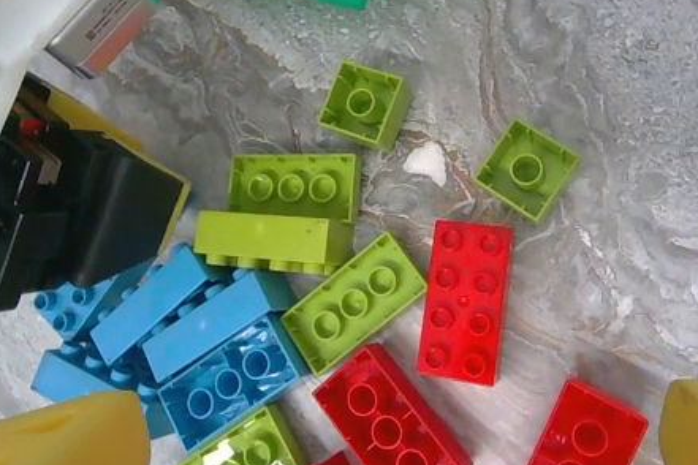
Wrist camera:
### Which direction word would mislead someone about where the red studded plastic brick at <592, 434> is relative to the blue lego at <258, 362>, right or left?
left

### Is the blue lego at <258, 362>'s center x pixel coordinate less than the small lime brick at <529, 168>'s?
yes

